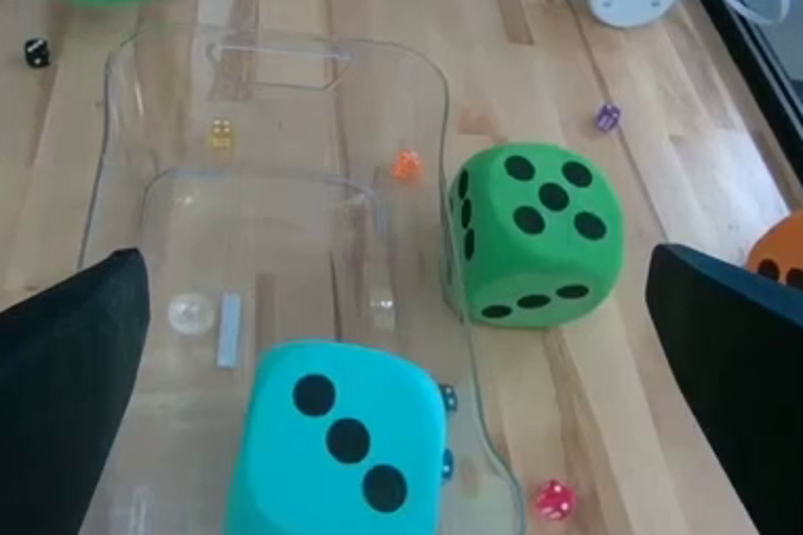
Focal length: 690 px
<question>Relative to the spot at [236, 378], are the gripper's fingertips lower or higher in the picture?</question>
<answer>higher</answer>
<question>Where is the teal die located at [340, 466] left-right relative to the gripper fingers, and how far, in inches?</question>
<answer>0.6 in to the left</answer>
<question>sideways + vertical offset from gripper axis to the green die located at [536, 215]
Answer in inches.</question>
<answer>3.2 in to the right, then 3.4 in down</answer>
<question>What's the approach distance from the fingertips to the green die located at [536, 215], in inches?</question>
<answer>8.8 in</answer>
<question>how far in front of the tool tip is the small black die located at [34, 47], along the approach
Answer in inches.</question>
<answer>13.6 in</answer>
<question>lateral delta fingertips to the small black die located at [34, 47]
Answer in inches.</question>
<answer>8.5 in to the left</answer>
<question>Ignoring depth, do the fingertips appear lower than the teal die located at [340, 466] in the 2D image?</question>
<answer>no</answer>
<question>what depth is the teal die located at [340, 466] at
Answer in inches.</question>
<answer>10.1 in</answer>
